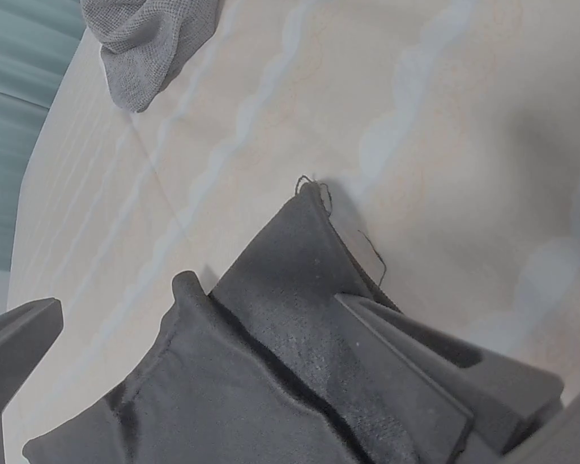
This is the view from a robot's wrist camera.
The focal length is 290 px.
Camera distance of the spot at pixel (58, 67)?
95.2 centimetres
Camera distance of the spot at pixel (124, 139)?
26.5 centimetres
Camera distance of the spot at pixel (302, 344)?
11.7 centimetres
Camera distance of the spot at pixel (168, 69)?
20.8 centimetres
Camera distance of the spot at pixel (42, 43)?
82.8 centimetres
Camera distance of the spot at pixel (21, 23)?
70.1 centimetres
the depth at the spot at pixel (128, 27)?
17.5 centimetres
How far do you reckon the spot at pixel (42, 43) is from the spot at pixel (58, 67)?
14.5 centimetres
